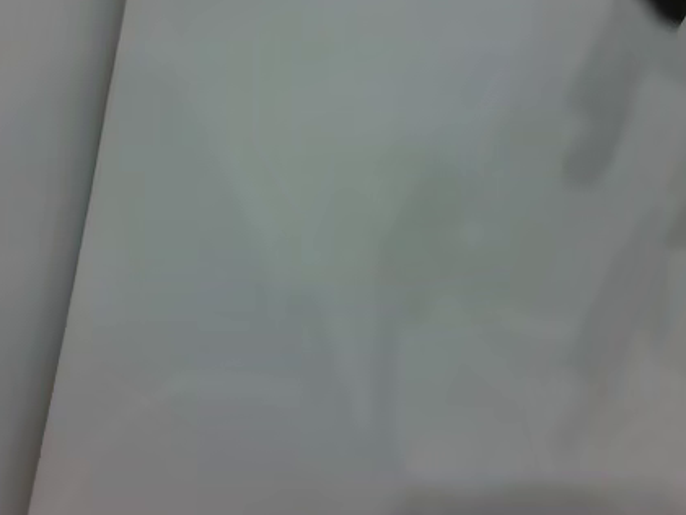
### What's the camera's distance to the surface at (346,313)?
39.8 centimetres.

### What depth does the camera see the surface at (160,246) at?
44.7 centimetres.

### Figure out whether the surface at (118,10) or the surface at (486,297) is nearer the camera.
The surface at (486,297).

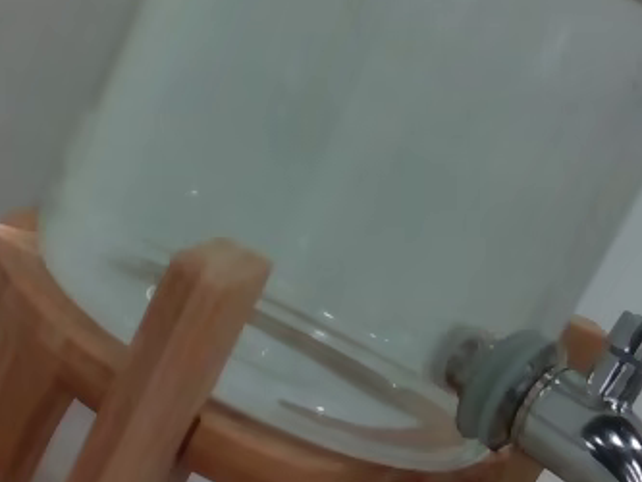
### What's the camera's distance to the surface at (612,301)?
68.7 centimetres.

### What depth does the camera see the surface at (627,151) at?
28.4 centimetres.

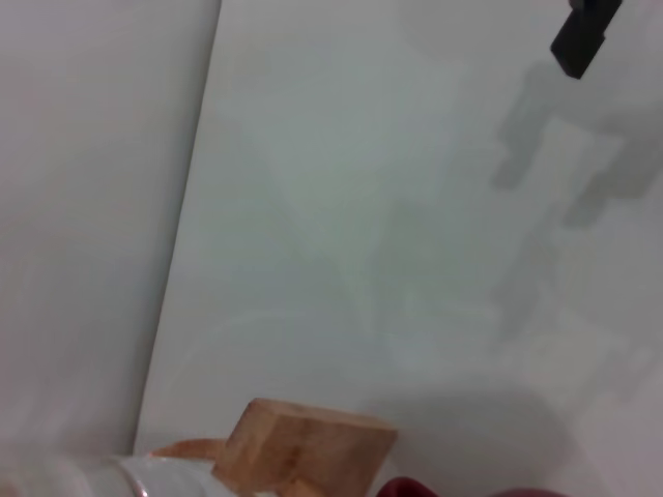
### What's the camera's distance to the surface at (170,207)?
45.4 centimetres.

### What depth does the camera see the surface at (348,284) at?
38.1 centimetres.

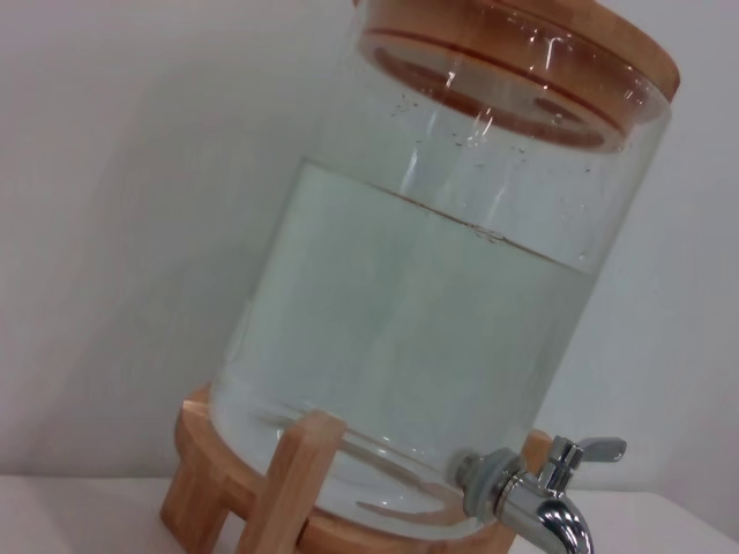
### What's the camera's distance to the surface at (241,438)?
30.0 centimetres.

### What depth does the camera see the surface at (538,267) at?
27.5 centimetres.

